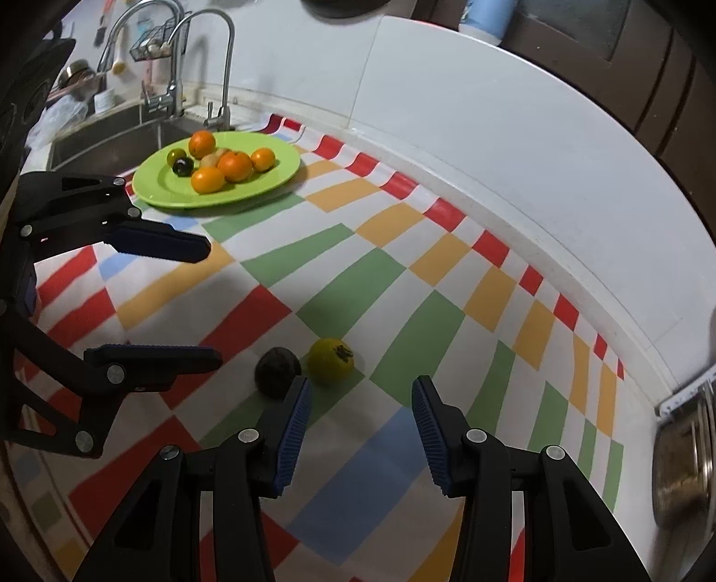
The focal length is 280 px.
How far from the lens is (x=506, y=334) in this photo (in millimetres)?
241

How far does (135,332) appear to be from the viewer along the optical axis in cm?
15.2

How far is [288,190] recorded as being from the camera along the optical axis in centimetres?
30.5

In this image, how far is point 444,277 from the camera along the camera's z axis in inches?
10.66

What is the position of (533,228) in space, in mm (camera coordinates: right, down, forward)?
(226, -84, 303)

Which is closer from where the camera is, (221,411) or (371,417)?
(221,411)

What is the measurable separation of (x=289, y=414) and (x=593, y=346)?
1.255ft

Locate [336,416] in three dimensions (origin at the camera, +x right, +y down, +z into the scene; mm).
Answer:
(-14, 77, 158)

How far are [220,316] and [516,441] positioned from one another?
24.4 cm

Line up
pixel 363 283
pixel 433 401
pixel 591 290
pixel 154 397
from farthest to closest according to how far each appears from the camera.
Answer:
1. pixel 591 290
2. pixel 363 283
3. pixel 154 397
4. pixel 433 401

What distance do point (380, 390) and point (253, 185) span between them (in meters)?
0.242

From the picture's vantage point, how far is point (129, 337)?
0.148 m

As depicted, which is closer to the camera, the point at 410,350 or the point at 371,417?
the point at 371,417

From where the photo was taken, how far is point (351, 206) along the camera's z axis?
31.2 cm

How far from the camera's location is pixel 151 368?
82mm

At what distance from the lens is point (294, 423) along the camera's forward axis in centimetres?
8.7

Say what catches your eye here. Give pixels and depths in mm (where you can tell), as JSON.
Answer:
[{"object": "sink", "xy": [109, 132]}, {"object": "striped checked cloth", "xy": [402, 277], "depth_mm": 254}]

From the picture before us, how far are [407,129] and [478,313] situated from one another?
0.875 feet
